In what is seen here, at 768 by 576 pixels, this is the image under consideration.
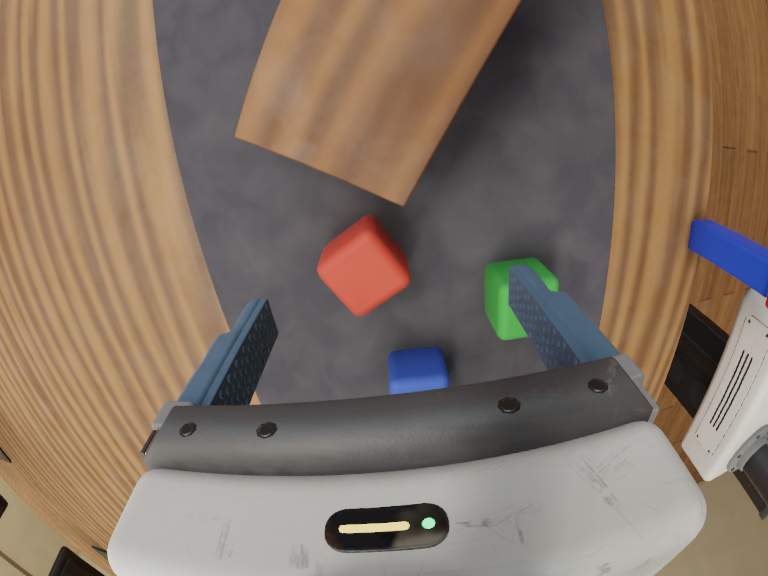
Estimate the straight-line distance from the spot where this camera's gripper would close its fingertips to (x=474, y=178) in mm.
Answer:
168

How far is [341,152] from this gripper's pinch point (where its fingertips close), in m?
0.117

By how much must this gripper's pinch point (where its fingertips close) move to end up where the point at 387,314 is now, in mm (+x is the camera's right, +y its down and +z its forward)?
(1, 19, 173)

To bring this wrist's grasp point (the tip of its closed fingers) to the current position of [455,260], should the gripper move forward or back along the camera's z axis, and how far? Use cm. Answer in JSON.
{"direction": "forward", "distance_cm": 15.0}

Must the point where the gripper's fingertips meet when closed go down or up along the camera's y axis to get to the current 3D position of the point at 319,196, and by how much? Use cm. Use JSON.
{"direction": "up", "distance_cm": 8.1}

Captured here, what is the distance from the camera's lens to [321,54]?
186 mm

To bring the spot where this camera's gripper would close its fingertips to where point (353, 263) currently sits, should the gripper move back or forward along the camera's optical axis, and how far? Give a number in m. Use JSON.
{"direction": "forward", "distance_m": 0.096}

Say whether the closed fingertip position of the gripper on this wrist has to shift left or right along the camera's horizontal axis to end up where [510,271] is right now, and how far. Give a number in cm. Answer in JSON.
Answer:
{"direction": "right", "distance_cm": 5.4}

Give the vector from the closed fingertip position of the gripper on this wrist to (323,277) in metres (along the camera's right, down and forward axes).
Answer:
(-0.047, -0.014, 0.102)

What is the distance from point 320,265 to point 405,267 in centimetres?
6.3

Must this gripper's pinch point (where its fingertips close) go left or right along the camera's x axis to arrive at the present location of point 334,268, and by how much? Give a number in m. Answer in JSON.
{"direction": "left", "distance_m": 0.038}

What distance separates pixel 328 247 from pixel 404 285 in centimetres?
7.0

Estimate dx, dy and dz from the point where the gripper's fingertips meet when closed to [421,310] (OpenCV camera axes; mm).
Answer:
(32, 15, 172)

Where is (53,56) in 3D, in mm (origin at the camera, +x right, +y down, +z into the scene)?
(-342, -239, 206)

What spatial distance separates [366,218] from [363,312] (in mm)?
74

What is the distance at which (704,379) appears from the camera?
1.550ft

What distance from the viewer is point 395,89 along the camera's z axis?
19.8cm

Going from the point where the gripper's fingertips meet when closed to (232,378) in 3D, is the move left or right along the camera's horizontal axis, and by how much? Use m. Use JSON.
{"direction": "left", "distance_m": 0.055}

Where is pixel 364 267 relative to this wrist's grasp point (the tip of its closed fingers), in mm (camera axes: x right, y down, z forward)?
(-17, -21, 98)

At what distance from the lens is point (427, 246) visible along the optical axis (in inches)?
12.12
